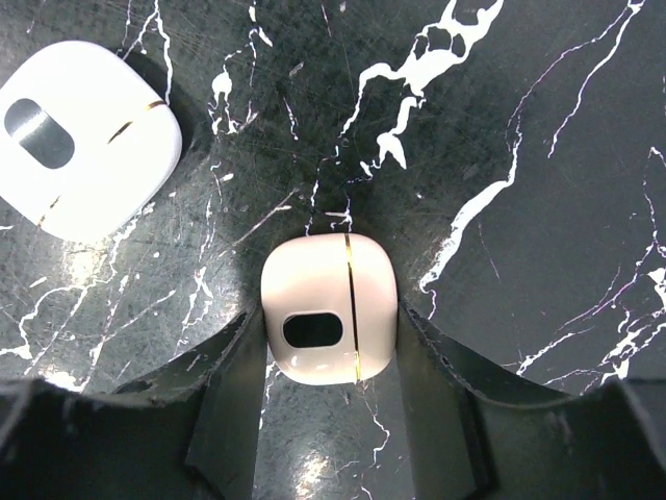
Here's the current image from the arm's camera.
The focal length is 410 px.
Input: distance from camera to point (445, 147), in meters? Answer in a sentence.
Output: The distance between the lens and point (445, 147) is 0.135 m.
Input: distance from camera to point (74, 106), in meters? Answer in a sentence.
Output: The distance between the lens and point (74, 106) is 0.105 m.
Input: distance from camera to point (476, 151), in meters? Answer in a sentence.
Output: The distance between the lens and point (476, 151) is 0.136 m.
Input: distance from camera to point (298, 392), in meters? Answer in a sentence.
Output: The distance between the lens and point (298, 392) is 0.167 m.
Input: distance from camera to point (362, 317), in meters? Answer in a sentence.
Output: The distance between the lens and point (362, 317) is 0.127 m.
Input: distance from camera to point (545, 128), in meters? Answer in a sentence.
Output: The distance between the lens and point (545, 128) is 0.135 m.
